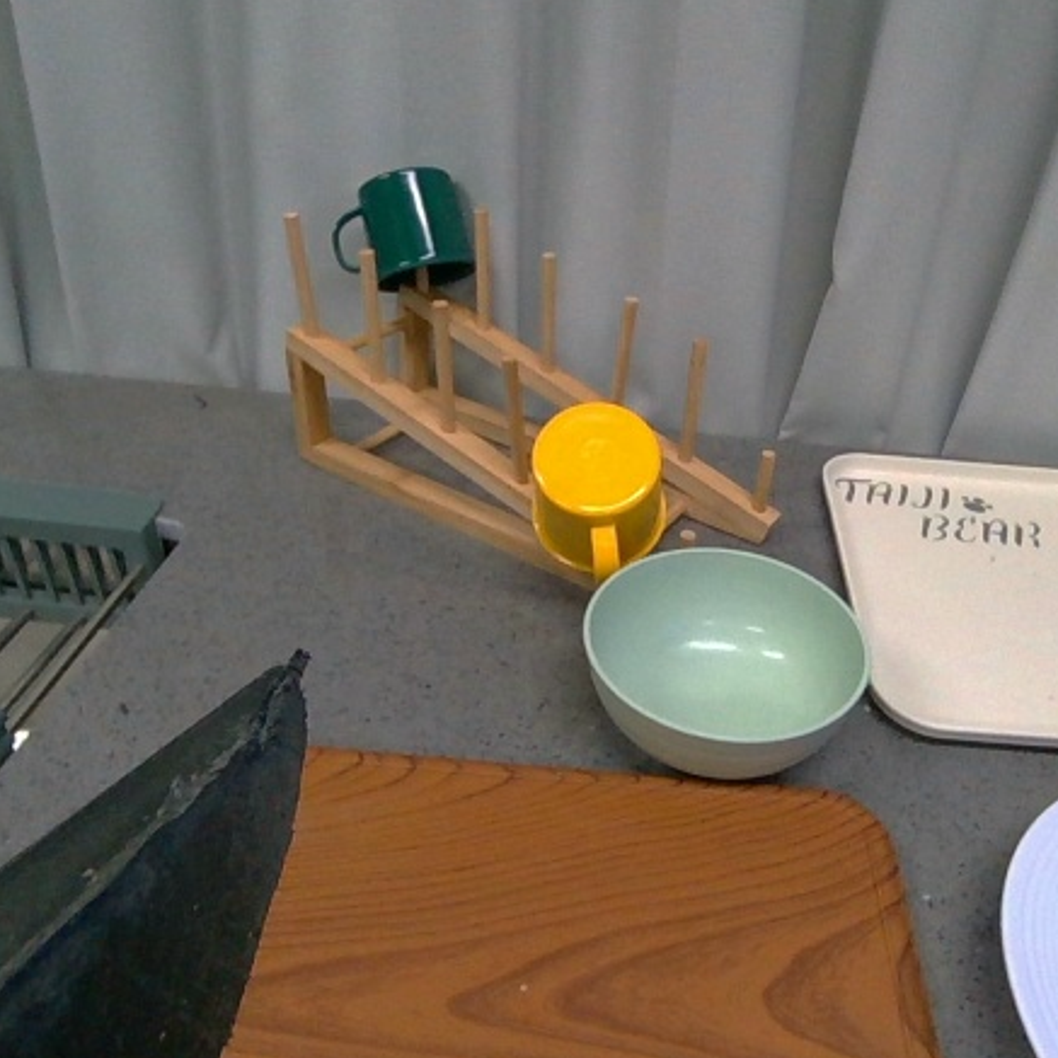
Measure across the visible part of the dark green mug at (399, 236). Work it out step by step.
True size ≈ 7.2 cm
Edges: (384, 175), (411, 281)
Apparent size = √((411 - 384)² + (281 - 175)²) = 109 px
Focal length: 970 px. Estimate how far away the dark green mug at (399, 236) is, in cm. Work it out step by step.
Depth = focal length × true size / apparent size = 970 × 7.2 / 109 = 64.1 cm
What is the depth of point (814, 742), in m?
0.428
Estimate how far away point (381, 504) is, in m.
0.659
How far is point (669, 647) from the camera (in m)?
0.519
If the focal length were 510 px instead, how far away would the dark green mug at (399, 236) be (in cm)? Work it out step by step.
Depth = focal length × true size / apparent size = 510 × 7.2 / 109 = 33.7 cm
